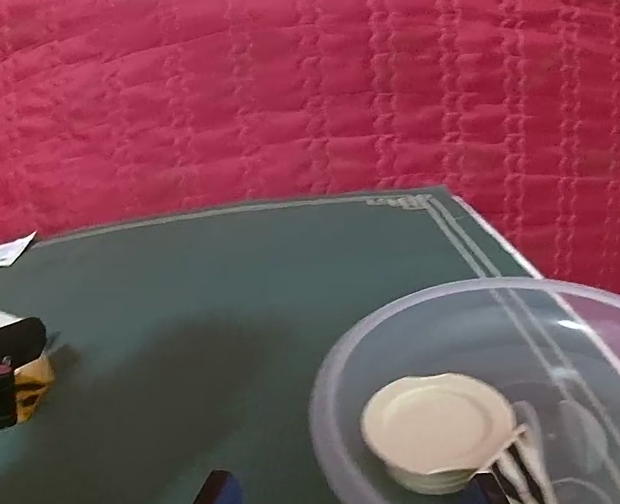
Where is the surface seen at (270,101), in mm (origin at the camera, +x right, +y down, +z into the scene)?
(-60, -224, 669)

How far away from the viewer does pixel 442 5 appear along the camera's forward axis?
61.4cm

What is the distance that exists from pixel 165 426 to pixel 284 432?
6.9cm

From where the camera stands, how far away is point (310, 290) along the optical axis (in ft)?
1.242

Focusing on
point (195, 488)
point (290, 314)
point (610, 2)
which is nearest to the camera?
point (195, 488)

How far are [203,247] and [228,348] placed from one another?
22.1cm

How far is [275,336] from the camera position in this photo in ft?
1.037

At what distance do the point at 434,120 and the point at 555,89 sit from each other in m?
0.210

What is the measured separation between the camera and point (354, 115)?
0.675 metres

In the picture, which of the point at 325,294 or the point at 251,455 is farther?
the point at 325,294

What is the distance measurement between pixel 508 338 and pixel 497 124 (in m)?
0.498

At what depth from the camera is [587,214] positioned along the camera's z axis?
702mm

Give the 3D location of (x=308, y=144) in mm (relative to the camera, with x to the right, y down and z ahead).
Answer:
(-4, -161, 688)

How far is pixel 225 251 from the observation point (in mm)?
491

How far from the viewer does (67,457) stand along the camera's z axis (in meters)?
0.218

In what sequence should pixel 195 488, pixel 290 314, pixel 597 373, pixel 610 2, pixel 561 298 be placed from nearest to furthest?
pixel 195 488 → pixel 597 373 → pixel 561 298 → pixel 290 314 → pixel 610 2

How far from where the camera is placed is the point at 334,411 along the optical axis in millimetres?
186

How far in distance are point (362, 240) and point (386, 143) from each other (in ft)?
0.869

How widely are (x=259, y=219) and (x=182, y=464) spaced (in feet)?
1.333

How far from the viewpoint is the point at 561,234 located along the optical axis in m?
0.713

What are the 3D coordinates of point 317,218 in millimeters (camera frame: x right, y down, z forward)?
(9, -40, 563)

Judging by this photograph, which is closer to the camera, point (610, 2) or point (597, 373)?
point (597, 373)
